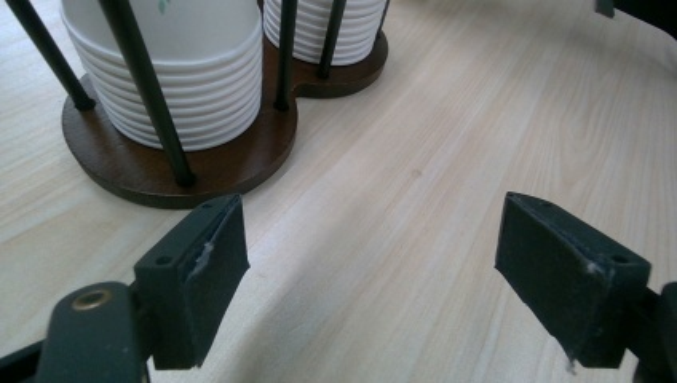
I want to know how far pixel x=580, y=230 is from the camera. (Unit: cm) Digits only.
7.3
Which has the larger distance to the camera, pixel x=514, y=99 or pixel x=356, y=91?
pixel x=514, y=99
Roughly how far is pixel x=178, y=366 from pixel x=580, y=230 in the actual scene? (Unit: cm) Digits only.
8.7
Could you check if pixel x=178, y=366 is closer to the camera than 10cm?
yes
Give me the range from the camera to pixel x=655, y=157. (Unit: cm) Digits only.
25.4
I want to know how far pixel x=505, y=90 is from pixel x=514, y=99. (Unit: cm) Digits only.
1.1
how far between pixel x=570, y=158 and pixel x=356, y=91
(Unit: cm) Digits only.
15.1
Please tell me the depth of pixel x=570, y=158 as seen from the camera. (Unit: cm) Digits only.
23.2
